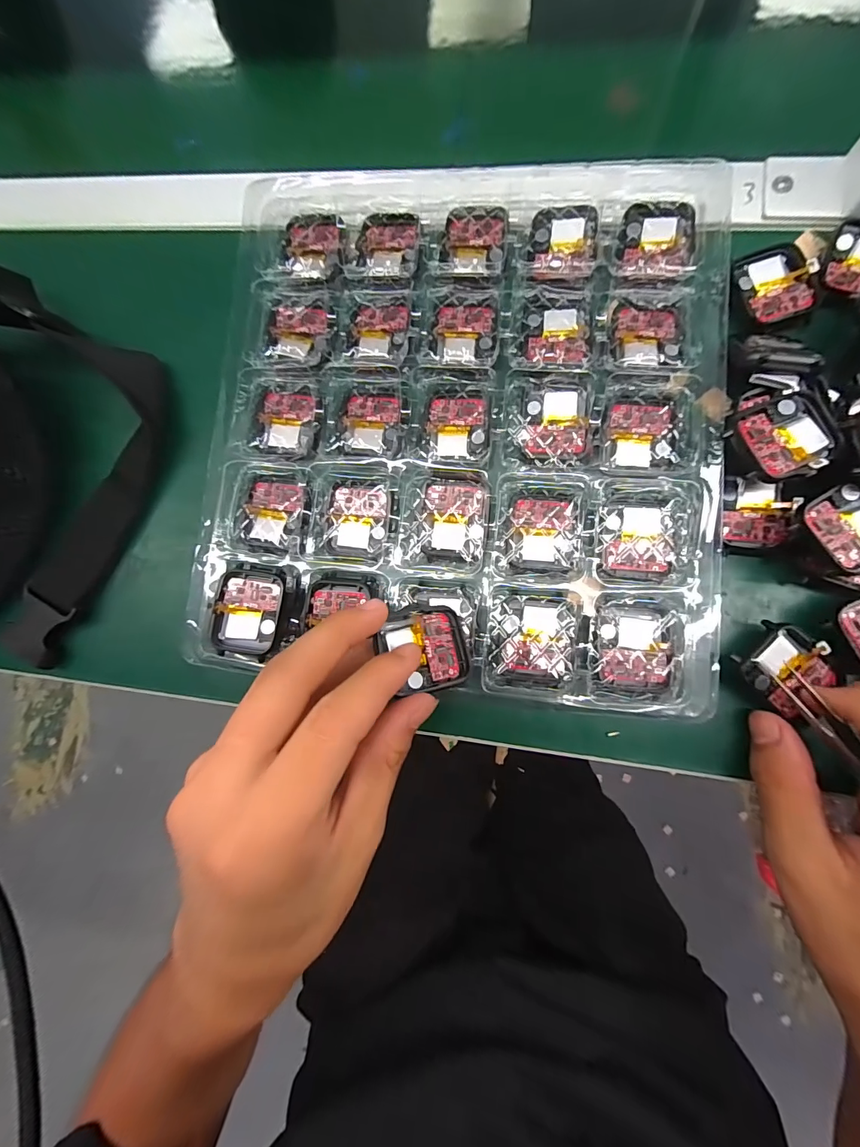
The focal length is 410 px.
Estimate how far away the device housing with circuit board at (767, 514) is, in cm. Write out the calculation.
Opposite edges: (723, 502), (804, 502)
True span ~ 4.1 cm
Span in the image = 804 - 723 = 81 px
Distance from the camera = focal length * true span / span in the image = 410 * 4.1 / 81 = 20.8 cm
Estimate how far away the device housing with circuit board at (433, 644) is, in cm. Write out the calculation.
Opposite edges: (377, 652), (463, 631)
True span ~ 4.0 cm
Span in the image = sqrt((463 - 377)**2 + (652 - 631)**2) = 89 px
Distance from the camera = focal length * true span / span in the image = 410 * 4.0 / 89 = 18.4 cm
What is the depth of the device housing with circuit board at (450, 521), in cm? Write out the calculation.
Opposite edges: (452, 478), (452, 563)
True span ~ 4.5 cm
Span in the image = 563 - 478 = 85 px
Distance from the camera = focal length * true span / span in the image = 410 * 4.5 / 85 = 21.7 cm
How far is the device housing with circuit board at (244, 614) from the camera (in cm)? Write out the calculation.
Opposite edges: (253, 569), (237, 654)
True span ~ 4.6 cm
Span in the image = sqrt((253 - 237)**2 + (654 - 569)**2) = 86 px
Distance from the camera = focal length * true span / span in the image = 410 * 4.6 / 86 = 21.9 cm
